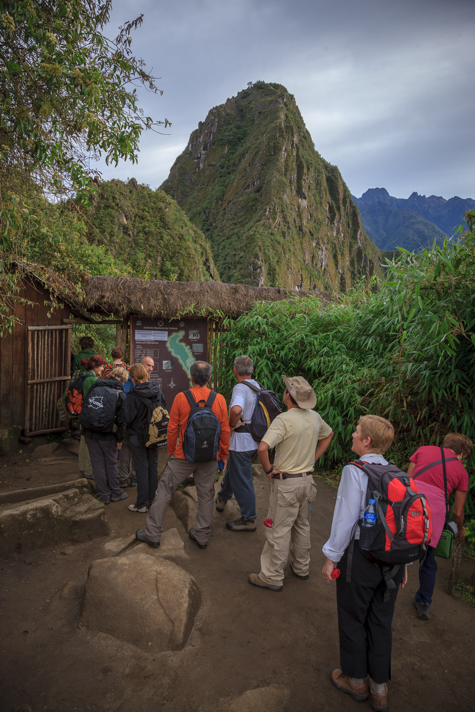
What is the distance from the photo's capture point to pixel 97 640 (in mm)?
2332

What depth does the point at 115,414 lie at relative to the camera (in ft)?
13.4

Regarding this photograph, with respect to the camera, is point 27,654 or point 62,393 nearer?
point 27,654

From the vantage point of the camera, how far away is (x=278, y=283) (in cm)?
5675

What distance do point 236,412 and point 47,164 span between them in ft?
10.4

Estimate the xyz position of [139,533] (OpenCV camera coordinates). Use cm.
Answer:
(-84, 152, 329)

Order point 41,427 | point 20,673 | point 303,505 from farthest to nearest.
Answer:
1. point 41,427
2. point 303,505
3. point 20,673

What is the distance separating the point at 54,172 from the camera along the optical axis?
4.39 m

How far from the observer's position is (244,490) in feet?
12.2

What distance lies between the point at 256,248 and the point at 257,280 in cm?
540

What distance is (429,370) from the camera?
3562 millimetres

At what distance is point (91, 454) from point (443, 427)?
12.0 ft

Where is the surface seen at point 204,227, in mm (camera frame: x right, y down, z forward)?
(-5914, -23309, 69500)

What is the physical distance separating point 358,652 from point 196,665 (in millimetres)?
910

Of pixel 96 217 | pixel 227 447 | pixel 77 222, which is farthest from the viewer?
pixel 96 217

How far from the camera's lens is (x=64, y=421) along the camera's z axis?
259 inches

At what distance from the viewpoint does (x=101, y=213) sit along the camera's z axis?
90.3 ft

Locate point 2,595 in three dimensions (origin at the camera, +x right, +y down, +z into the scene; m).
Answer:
(-1.64, 1.67, 2.68)

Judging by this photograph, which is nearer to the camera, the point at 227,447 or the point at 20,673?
the point at 20,673

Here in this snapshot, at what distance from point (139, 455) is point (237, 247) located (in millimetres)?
59215

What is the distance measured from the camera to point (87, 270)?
24.2ft

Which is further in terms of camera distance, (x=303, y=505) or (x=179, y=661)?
(x=303, y=505)

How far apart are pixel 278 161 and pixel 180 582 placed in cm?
7317
